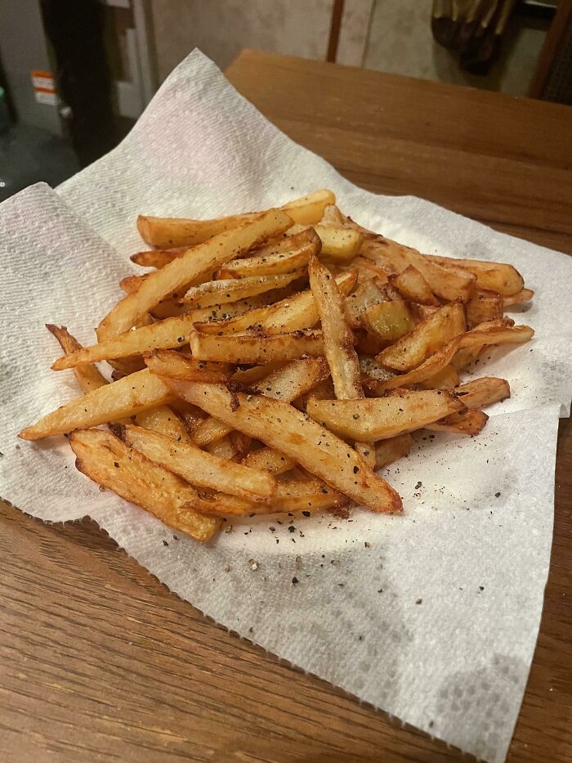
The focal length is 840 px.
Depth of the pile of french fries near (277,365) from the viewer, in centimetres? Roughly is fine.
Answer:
Approx. 32 centimetres
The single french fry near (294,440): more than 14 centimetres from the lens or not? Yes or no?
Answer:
Yes
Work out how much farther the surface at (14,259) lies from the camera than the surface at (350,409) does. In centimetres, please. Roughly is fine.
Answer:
Approx. 6 centimetres
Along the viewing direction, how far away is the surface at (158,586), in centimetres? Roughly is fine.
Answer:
Approx. 29 centimetres
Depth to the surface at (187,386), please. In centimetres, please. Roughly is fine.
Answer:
Approx. 30 centimetres
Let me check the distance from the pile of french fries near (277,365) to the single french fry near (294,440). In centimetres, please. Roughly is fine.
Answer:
Approx. 4 centimetres
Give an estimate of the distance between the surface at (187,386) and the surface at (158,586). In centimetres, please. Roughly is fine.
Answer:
Approx. 7 centimetres
